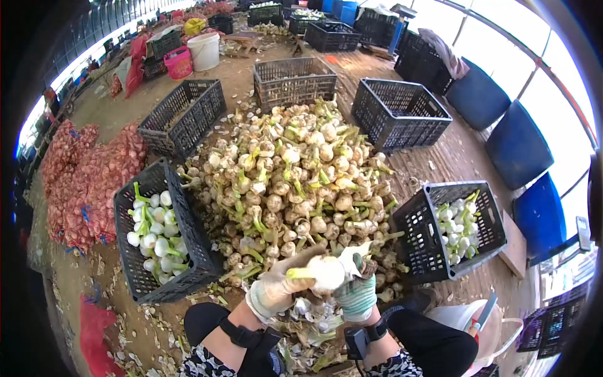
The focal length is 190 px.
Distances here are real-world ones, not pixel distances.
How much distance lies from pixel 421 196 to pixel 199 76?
180.3cm

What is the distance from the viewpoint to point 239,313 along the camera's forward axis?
9.90 inches

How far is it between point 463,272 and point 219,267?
787 millimetres

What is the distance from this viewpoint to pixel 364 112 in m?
0.835

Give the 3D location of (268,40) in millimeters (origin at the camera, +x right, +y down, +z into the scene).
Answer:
(-511, -1931, 1764)

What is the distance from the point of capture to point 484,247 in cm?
57.4

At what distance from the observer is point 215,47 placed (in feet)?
3.936

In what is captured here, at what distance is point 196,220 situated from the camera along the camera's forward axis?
2.158 feet

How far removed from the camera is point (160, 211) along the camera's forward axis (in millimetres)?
561

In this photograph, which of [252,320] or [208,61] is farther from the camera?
[208,61]

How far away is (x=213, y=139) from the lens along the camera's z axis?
908mm

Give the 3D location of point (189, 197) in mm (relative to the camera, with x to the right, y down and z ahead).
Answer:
(-508, 2, 705)

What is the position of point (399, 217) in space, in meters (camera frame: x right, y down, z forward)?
(0.333, 0.076, 0.660)

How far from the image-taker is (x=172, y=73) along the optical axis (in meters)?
1.064

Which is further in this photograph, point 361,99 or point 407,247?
point 361,99

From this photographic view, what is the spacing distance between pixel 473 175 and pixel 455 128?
0.491 m

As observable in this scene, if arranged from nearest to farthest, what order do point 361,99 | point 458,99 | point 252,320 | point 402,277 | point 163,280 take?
1. point 252,320
2. point 163,280
3. point 402,277
4. point 361,99
5. point 458,99

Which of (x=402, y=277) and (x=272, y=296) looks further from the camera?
(x=402, y=277)

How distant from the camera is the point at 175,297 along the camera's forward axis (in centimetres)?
52.9

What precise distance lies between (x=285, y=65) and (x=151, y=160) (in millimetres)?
1000

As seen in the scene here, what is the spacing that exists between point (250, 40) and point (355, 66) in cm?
110.0

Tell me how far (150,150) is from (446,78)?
2474mm

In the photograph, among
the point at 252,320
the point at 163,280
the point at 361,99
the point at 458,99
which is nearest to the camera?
the point at 252,320
